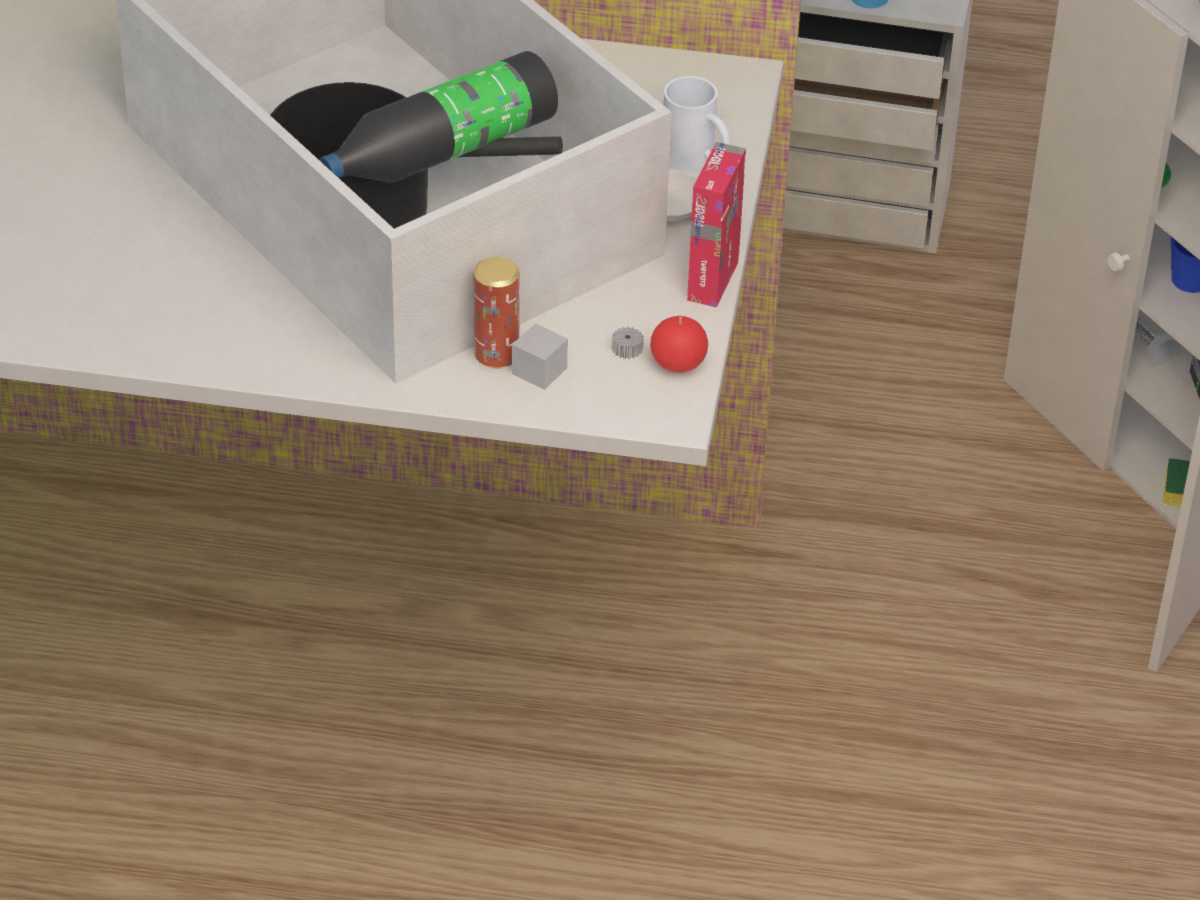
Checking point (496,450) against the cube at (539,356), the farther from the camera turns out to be point (496,450).
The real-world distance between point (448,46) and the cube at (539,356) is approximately 0.6 m.
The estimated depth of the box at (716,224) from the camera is 3.8 m.
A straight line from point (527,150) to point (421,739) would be 1.1 m long.
